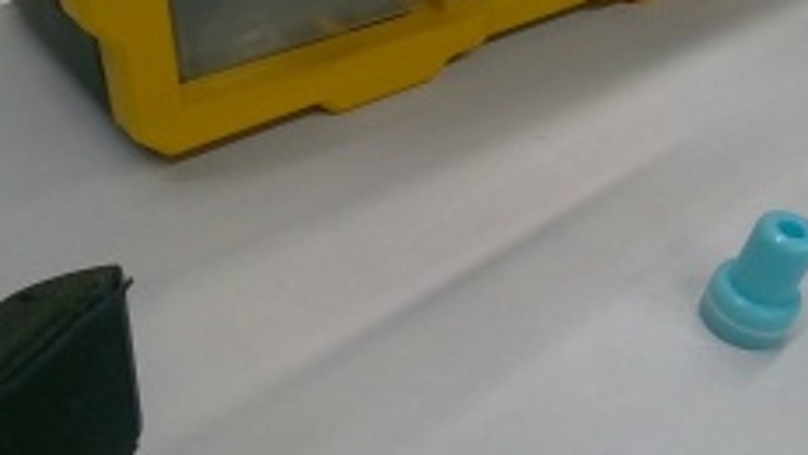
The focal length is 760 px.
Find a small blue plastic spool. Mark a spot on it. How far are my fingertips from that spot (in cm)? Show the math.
Where the fingertips would meet: at (485, 295), depth: about 11.4 cm
Small blue plastic spool: at (750, 295), depth: about 21.8 cm
Forward = object depth - fingertip depth = 21.8 - 11.4 = 10.4 cm
Right of the fingertips: about 8.5 cm
Down from the fingertips: about 0.7 cm
Total distance = sqrt(forward^2 + right^2 + down^2) = sqrt(10.4^2 + 8.5^2 + 0.7^2) = 13.4 cm
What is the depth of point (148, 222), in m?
0.238
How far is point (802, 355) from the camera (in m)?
0.225
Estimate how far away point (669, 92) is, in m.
0.328
